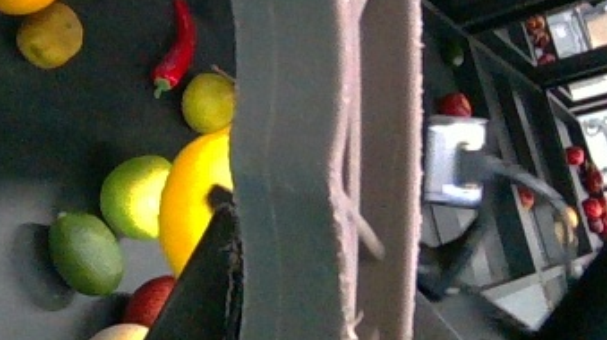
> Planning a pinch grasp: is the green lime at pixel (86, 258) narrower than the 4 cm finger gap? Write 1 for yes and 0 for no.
0
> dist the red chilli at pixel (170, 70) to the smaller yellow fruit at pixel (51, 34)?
18.8 cm.
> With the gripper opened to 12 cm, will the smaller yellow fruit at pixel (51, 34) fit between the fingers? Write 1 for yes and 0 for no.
1
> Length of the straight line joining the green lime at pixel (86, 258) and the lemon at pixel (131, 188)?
8.4 cm.
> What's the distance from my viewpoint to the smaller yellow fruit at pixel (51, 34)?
64.1 cm.
